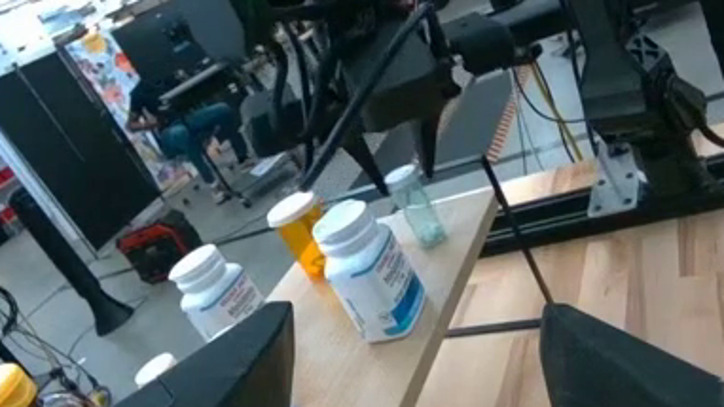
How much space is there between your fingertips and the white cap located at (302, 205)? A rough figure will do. 40 cm.
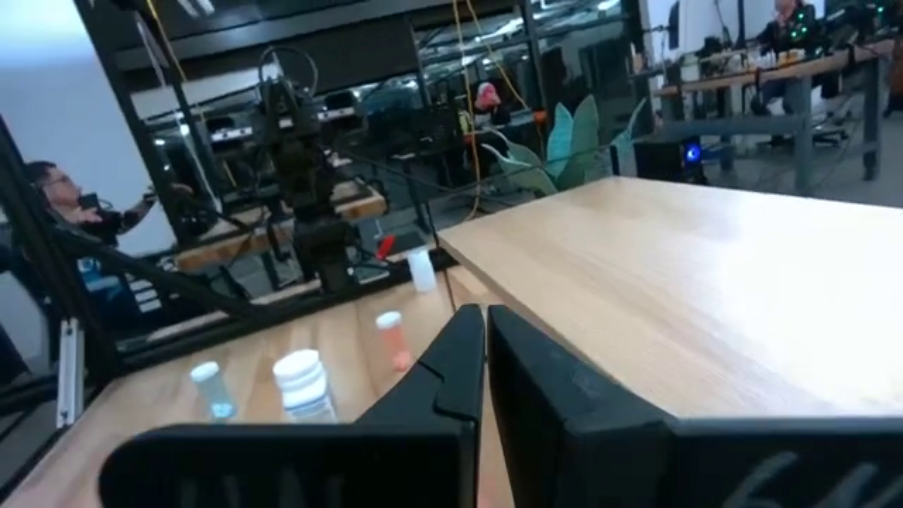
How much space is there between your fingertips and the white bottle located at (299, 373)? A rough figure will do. 32 cm.
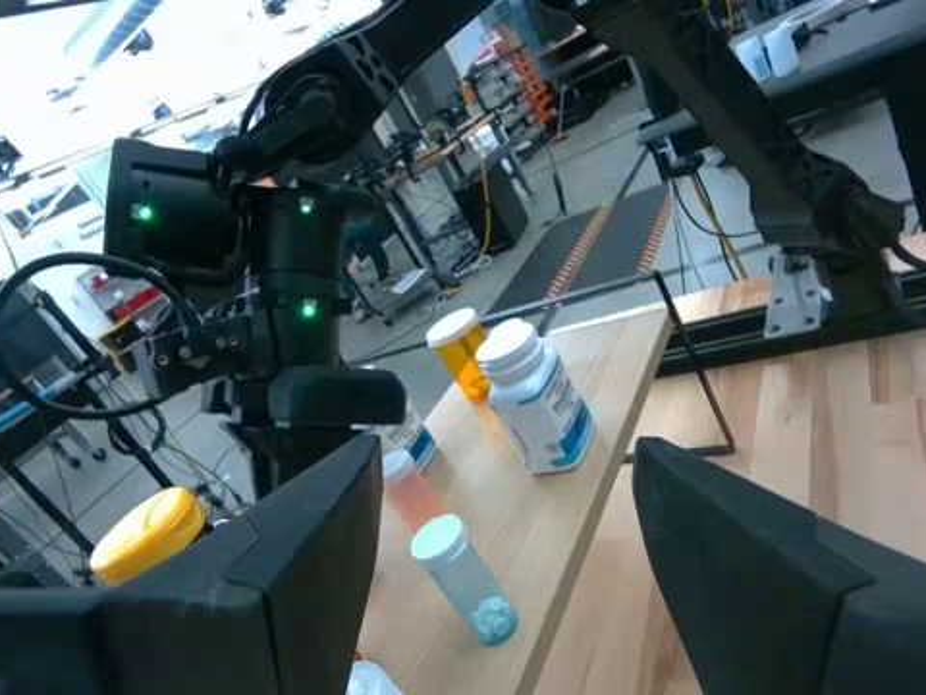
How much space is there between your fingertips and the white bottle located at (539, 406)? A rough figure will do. 25 cm.
